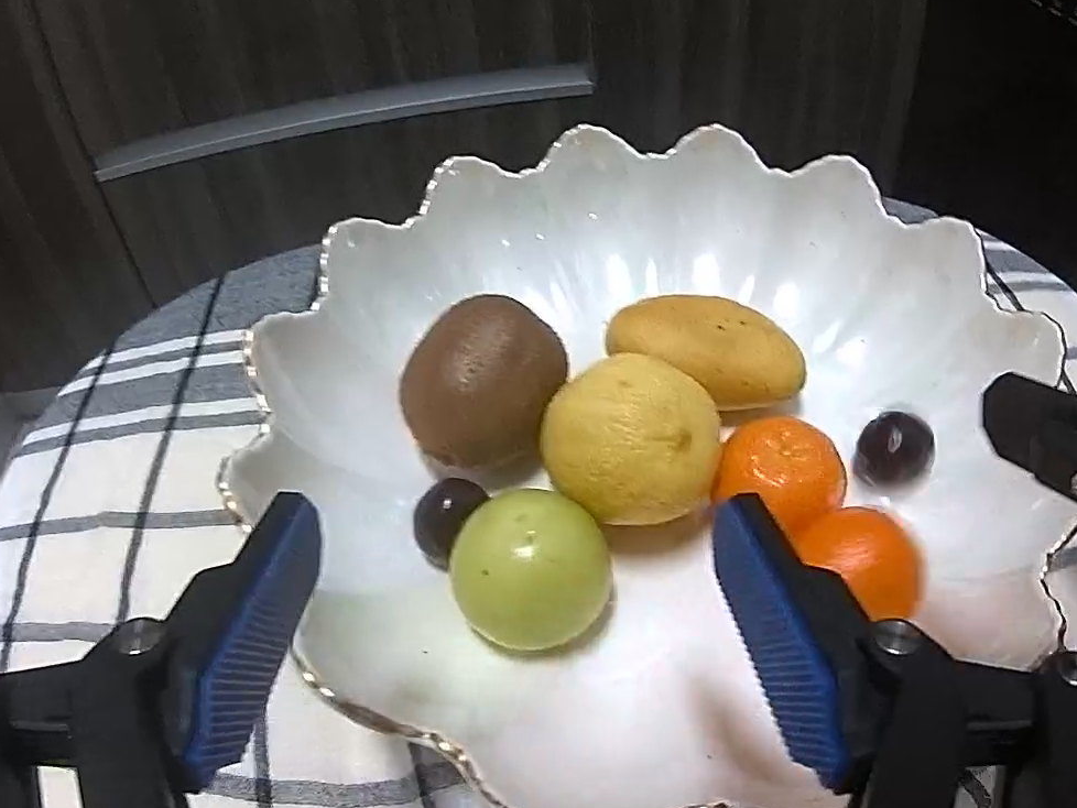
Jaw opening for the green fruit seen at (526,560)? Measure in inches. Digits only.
1.8
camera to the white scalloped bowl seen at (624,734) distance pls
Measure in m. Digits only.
0.167
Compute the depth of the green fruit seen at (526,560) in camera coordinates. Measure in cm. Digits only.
17.8
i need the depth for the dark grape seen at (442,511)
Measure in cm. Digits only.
21.1
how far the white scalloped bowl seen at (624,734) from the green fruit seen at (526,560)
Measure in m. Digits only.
0.061
